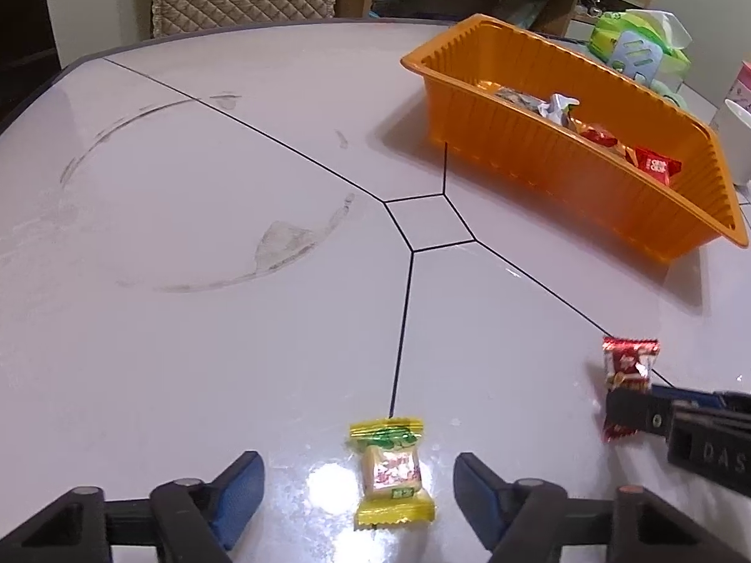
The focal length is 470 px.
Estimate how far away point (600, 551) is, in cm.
19.0
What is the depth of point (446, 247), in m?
0.28
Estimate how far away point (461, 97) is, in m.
0.28
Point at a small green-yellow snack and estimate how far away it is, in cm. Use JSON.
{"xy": [395, 497], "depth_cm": 18.6}
